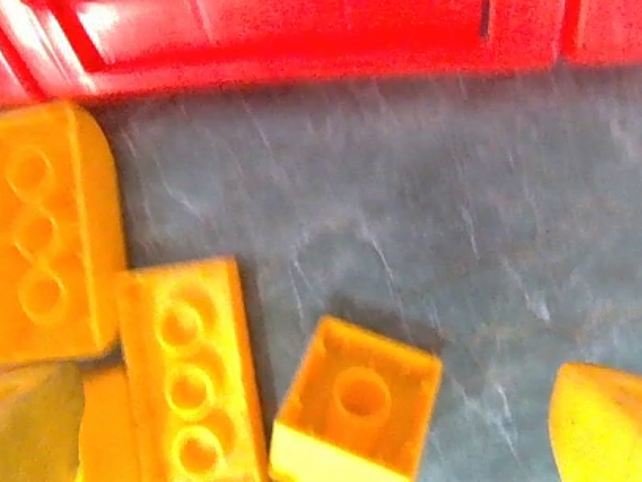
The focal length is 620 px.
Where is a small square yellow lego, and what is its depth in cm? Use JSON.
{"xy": [357, 419], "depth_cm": 13.8}
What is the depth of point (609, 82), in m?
0.15
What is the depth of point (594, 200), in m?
0.15
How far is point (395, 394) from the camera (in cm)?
14.5
